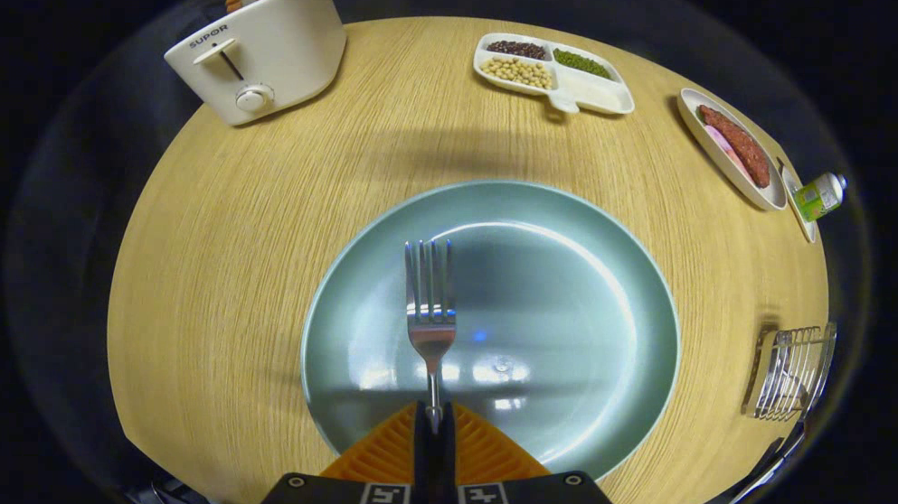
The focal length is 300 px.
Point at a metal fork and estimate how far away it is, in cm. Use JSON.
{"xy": [430, 301], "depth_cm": 15.6}
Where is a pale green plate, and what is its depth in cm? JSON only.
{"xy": [562, 355], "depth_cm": 16.4}
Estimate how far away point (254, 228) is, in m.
0.20
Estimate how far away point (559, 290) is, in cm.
16.9
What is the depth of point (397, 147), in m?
0.21
